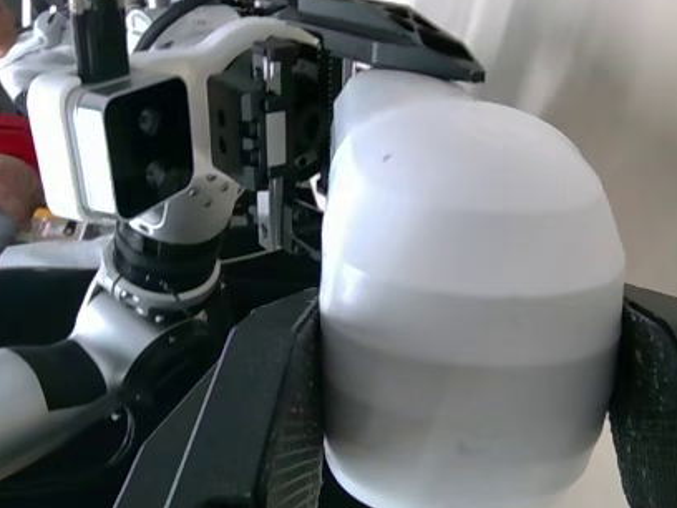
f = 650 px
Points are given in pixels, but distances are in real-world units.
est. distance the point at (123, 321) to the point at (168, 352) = 1.2 inches
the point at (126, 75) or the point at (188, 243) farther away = the point at (188, 243)
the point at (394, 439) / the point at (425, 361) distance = 0.5 inches
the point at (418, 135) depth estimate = 3.6 inches
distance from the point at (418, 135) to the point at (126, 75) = 6.2 inches
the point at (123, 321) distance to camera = 15.1 inches
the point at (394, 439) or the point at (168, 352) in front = the point at (394, 439)
